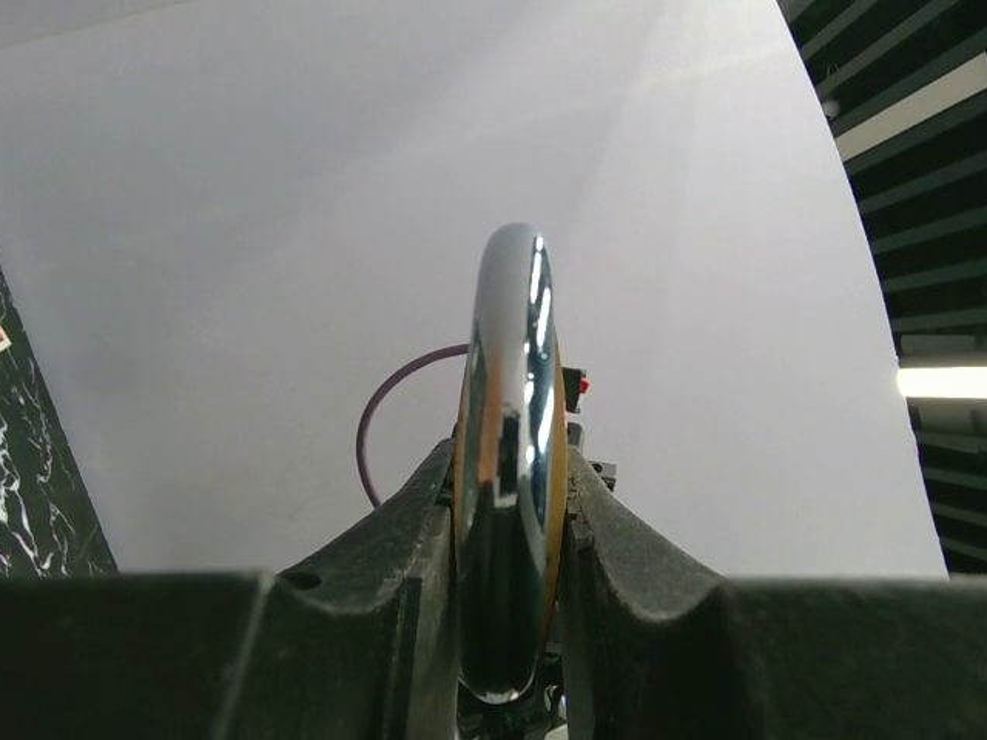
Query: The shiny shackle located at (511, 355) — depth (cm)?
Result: 10.5 cm, roughly.
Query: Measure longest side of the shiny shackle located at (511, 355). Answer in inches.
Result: About 3.1 in.
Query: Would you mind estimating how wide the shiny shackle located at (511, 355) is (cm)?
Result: About 1.8 cm across.
